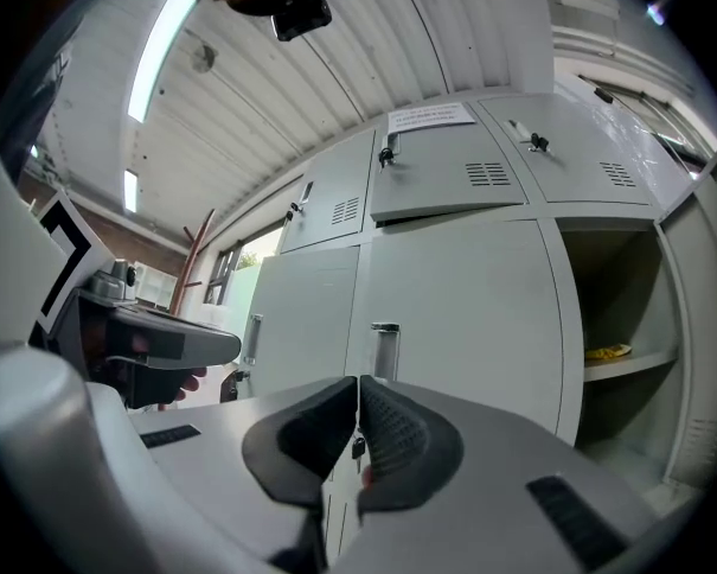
Find the distance between the spot at (270, 222) and the camera.
1: 236.2 cm
2: 501.1 cm
3: 111.4 cm
4: 52.5 cm
1: 236.2 cm

Camera-to-spot at (376, 298) range?
1: 27.1 cm
2: 13.0 cm
3: 118.2 cm
4: 56.6 cm
1: 27.1 cm

What is the depth value of the spot at (205, 247)?
1: 589.5 cm
2: 106.9 cm
3: 333.7 cm
4: 188.9 cm
3: 333.7 cm

